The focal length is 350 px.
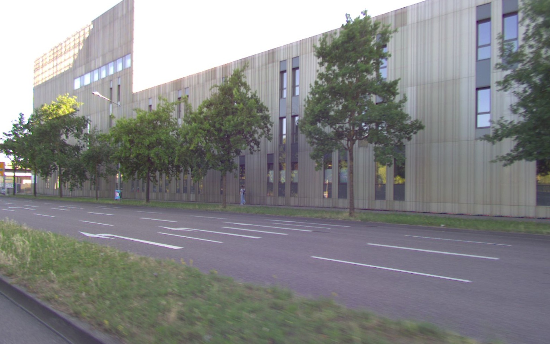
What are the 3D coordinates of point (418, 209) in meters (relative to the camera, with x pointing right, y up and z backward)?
(9.27, -2.35, -22.65)

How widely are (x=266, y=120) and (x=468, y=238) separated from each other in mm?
17228

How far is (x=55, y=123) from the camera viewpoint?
39.3 m

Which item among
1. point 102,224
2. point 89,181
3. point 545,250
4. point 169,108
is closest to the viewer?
point 545,250

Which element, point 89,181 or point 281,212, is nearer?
point 281,212

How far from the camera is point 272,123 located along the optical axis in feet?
85.4

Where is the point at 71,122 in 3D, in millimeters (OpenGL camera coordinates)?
(-24300, 5748, -40983)

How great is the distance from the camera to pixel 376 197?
24512 mm

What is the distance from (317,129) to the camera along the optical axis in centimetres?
1802

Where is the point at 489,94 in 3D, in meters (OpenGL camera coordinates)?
(13.81, 4.81, -22.80)

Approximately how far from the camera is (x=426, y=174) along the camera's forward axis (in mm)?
22475

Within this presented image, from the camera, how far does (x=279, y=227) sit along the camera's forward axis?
1395 centimetres

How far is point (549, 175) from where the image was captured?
62.1 feet

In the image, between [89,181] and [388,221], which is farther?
[89,181]

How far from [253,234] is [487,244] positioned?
683cm

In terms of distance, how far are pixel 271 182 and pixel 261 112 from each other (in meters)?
7.34

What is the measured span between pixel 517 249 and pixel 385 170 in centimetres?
1520

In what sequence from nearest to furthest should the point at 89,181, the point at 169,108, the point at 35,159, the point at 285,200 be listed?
1. the point at 285,200
2. the point at 169,108
3. the point at 35,159
4. the point at 89,181

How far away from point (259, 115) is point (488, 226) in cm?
1451

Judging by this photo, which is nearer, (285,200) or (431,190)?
(431,190)

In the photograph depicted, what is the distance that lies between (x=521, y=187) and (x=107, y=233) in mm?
20691

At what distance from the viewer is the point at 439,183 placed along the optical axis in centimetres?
2199

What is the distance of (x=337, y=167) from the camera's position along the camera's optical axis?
2649 cm
